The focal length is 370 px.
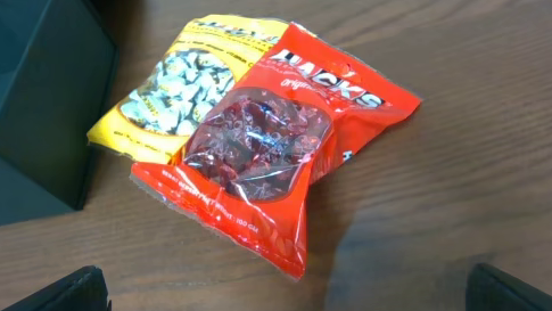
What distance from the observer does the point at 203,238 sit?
0.222m

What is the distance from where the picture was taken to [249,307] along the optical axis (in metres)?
0.193

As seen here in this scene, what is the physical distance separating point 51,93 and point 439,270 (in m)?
0.262

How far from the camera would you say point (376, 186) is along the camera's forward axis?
0.712 feet

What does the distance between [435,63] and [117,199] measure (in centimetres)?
24.1

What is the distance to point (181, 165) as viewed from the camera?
206 mm

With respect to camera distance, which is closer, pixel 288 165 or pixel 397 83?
pixel 288 165

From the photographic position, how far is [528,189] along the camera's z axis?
7.74 inches

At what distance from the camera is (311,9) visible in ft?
1.071

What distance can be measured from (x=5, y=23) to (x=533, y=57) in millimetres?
420

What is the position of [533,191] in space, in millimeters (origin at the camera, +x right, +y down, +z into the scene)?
(139, 20, 196)

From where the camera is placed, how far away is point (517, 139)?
8.45 inches

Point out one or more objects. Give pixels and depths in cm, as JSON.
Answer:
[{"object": "wooden counter", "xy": [511, 103], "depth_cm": 22.9}]

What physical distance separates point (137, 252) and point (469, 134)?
215 mm

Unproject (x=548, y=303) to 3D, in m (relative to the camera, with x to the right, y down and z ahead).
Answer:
(0.053, 0.029, 0.070)

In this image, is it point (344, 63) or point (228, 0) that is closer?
point (344, 63)

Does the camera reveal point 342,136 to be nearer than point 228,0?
Yes

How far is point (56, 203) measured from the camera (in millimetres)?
241
